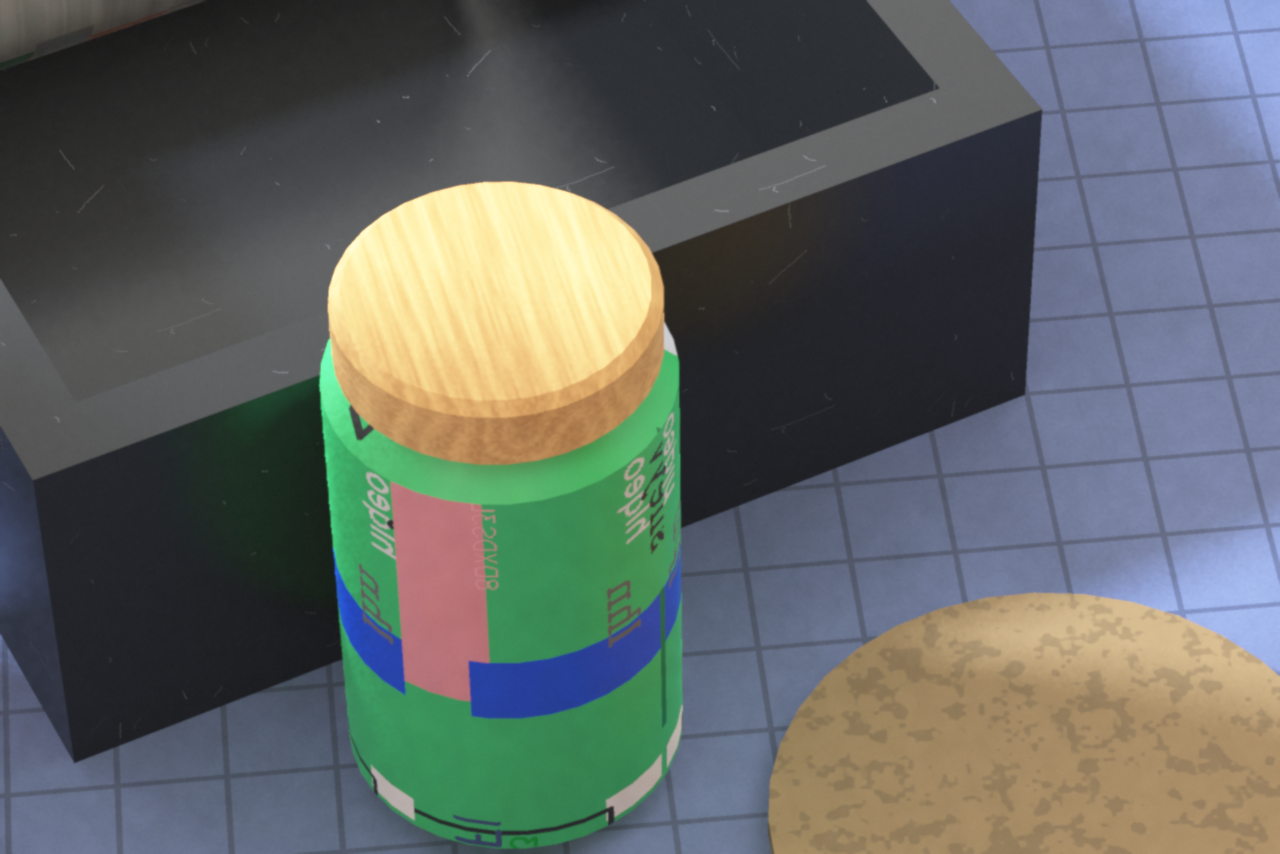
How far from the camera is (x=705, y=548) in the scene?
94.5 cm

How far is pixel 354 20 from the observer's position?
3.432 feet

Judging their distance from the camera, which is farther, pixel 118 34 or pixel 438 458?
pixel 118 34

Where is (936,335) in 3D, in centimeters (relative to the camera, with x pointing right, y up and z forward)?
(5.6, 1.7, 94.7)

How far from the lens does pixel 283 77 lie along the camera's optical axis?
1034 millimetres

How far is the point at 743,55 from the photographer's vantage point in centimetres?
100.7

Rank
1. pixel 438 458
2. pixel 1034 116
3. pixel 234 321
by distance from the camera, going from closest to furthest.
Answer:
1. pixel 438 458
2. pixel 1034 116
3. pixel 234 321

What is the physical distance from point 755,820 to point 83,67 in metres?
0.24

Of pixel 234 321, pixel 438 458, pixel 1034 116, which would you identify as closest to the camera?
pixel 438 458

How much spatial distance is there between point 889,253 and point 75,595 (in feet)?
0.54

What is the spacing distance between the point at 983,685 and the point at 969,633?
0.51 inches

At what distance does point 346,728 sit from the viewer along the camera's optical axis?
915mm

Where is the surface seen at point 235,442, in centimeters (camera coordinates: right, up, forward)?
(-7.1, -0.3, 87.4)

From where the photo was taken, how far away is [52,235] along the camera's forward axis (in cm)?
100.2

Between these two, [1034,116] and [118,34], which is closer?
[1034,116]

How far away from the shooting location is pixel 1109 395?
0.97m

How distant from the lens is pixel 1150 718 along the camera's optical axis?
908 millimetres

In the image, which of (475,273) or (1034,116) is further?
(1034,116)

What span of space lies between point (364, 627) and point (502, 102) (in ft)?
0.64

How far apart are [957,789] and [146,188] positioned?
22.5 cm

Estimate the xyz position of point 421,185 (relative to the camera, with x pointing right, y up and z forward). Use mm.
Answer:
(-44, 49, 1011)

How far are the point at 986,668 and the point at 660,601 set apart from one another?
0.268 ft

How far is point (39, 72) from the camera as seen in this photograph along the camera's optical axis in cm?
103.6
